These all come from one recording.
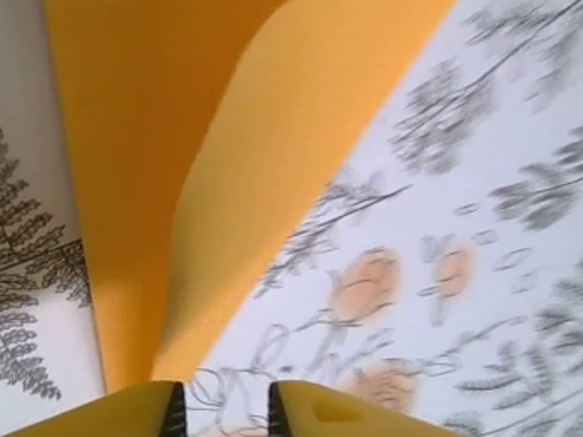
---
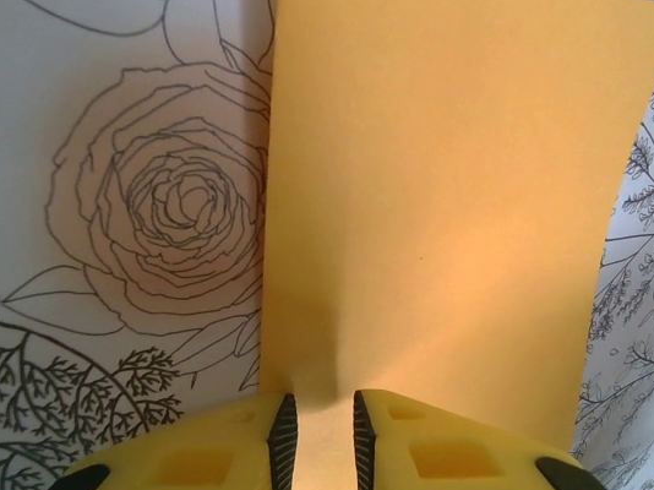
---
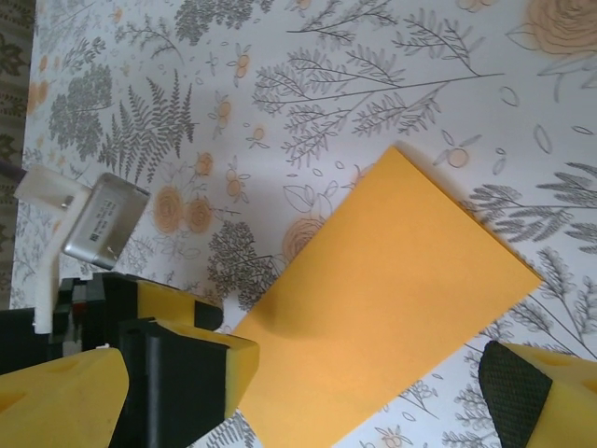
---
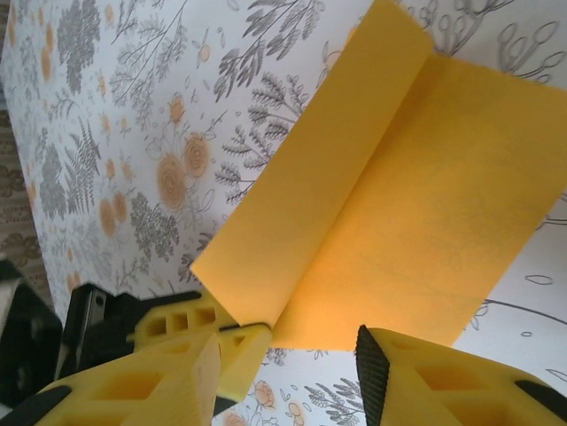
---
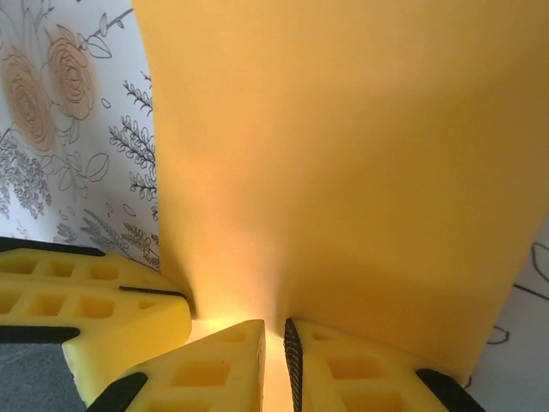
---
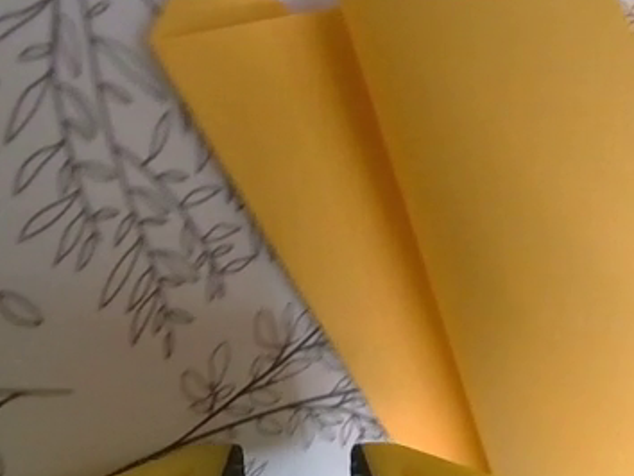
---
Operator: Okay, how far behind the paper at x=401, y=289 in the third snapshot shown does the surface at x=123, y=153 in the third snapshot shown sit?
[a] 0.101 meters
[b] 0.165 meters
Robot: [b] 0.165 meters
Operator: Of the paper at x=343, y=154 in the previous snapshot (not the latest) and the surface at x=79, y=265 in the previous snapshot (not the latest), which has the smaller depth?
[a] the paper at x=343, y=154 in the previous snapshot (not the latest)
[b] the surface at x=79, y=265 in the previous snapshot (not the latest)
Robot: [a] the paper at x=343, y=154 in the previous snapshot (not the latest)
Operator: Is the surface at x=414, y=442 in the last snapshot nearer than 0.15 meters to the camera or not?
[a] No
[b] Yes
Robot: [b] Yes
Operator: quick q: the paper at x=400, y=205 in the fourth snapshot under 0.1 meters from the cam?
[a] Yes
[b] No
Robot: [b] No
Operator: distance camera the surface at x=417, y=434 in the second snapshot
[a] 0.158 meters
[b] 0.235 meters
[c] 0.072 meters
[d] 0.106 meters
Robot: [c] 0.072 meters
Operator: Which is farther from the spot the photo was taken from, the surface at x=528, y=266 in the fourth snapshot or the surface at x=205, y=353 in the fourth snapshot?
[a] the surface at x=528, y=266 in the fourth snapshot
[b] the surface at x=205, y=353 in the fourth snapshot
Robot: [a] the surface at x=528, y=266 in the fourth snapshot
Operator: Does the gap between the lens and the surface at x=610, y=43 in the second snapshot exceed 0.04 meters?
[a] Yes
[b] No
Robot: [a] Yes
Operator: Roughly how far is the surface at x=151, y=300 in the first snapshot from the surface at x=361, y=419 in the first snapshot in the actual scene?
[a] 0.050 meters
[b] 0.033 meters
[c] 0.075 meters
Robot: [a] 0.050 meters
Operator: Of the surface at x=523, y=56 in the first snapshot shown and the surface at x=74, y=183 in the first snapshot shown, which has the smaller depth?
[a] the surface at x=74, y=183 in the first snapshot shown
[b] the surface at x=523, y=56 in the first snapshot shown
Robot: [a] the surface at x=74, y=183 in the first snapshot shown
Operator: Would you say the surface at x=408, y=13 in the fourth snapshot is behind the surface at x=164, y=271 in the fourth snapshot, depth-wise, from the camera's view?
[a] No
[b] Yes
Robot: [a] No
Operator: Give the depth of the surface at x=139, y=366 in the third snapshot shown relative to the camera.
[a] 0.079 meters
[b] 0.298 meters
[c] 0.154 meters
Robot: [c] 0.154 meters
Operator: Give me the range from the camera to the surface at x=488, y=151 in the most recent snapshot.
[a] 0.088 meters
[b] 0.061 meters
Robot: [a] 0.088 meters
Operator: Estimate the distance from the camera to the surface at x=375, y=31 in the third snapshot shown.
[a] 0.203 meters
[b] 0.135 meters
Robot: [a] 0.203 meters
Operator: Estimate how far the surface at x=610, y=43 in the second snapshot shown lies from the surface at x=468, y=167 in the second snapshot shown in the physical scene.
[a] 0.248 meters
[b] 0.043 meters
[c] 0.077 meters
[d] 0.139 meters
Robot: [b] 0.043 meters
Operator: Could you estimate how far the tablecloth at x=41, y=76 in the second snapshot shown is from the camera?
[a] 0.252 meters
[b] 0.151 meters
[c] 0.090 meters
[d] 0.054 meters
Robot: [d] 0.054 meters
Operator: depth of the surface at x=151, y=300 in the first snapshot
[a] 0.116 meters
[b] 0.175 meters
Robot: [a] 0.116 meters
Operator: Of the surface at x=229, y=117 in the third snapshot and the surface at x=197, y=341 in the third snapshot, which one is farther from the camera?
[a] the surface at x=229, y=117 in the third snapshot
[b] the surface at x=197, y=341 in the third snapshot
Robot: [a] the surface at x=229, y=117 in the third snapshot
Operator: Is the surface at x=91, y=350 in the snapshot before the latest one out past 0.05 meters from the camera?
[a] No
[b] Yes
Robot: [b] Yes
